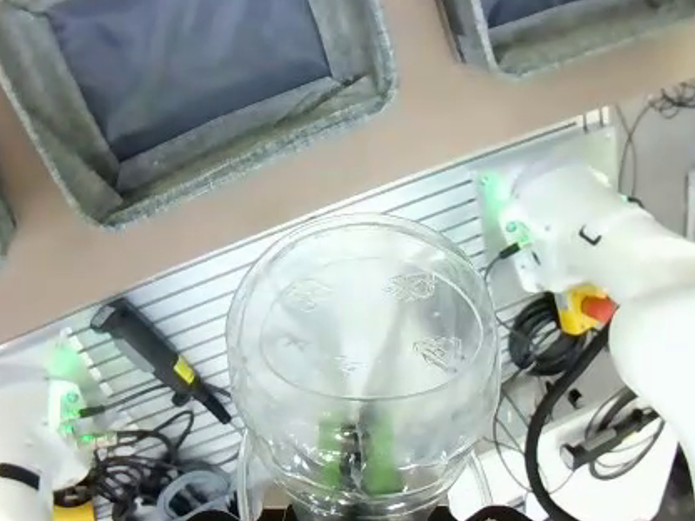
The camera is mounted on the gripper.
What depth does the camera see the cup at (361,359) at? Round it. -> 11 centimetres
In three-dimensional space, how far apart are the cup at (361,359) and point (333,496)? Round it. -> 3 centimetres
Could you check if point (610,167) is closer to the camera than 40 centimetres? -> No
